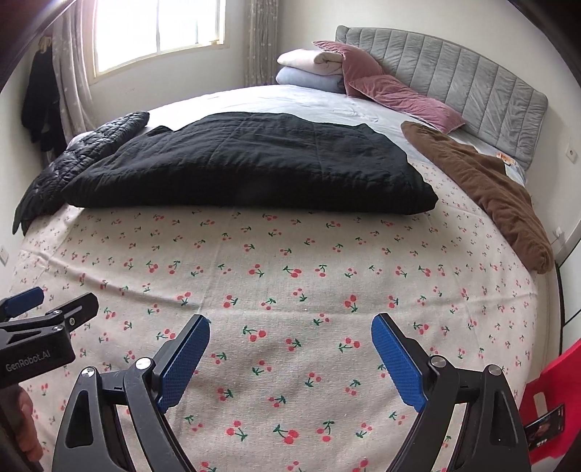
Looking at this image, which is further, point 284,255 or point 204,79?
point 204,79

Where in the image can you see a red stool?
[552, 399]

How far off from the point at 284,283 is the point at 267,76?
8.659ft

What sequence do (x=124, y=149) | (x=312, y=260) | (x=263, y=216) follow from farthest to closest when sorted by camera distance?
(x=124, y=149) → (x=263, y=216) → (x=312, y=260)

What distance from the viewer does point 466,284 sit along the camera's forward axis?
22.5cm

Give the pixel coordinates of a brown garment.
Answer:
(486, 184)

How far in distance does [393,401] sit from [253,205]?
0.276 metres

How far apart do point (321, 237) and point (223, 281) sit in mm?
125

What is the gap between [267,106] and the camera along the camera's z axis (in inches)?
29.58

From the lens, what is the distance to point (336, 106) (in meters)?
0.848

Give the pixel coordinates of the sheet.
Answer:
(290, 261)

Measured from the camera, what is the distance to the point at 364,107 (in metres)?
0.901

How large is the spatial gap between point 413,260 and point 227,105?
0.935 metres

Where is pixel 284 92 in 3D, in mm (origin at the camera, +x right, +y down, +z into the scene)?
(-37, -931, 1048)

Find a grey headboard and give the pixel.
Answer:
(453, 90)

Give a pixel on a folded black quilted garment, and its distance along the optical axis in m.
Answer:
[250, 167], 0.262 m

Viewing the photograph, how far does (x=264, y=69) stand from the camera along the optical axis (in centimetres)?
182.4

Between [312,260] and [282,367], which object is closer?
[282,367]

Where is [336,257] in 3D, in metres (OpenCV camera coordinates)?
(0.051, 0.004, 0.249)

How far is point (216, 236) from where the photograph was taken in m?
0.260

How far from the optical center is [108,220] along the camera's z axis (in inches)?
10.53

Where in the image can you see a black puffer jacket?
(80, 153)

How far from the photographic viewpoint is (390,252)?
0.847ft
